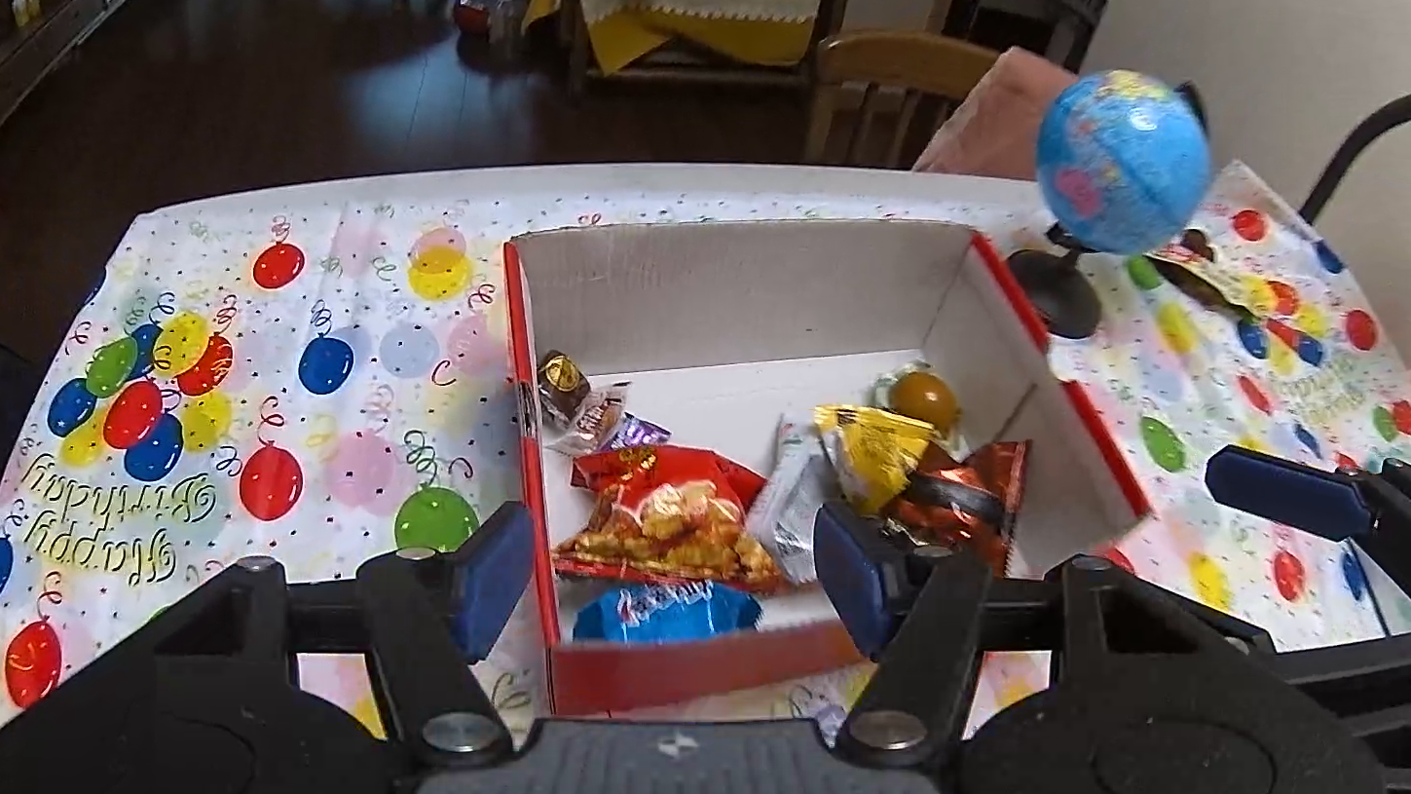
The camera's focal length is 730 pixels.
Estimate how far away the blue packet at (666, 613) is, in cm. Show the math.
True size: about 7.6 cm
Edge pixels: (576, 616), (762, 611)
Size in pixels = sqrt((762 - 576)^2 + (616 - 611)^2) = 186 px
Distance from the camera = focal length * true size / size in pixels = 730 * 7.6 / 186 = 29.8 cm
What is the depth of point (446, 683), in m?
0.068
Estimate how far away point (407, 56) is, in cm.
220.6
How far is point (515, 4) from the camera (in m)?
2.087
